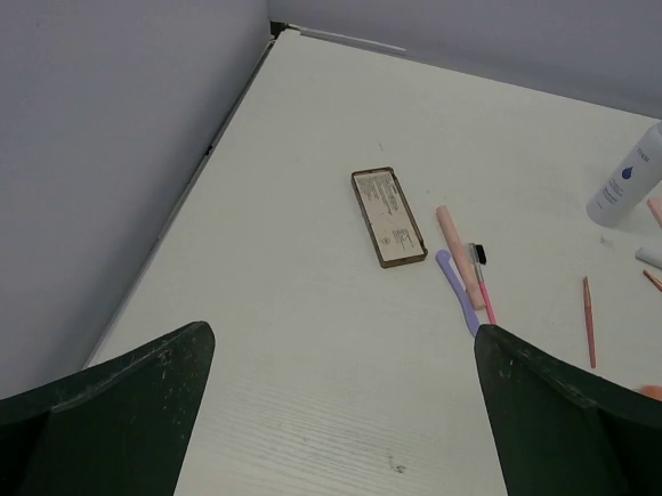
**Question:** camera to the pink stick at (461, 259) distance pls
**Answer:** around 48.1 cm

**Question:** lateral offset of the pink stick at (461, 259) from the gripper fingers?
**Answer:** right: 11.3 cm

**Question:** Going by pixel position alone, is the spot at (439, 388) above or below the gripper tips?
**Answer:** below

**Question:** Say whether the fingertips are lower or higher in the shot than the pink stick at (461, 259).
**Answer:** lower

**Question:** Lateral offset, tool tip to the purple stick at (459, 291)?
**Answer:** right: 10.7 cm

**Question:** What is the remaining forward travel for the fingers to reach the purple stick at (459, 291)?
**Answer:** around 20.5 cm

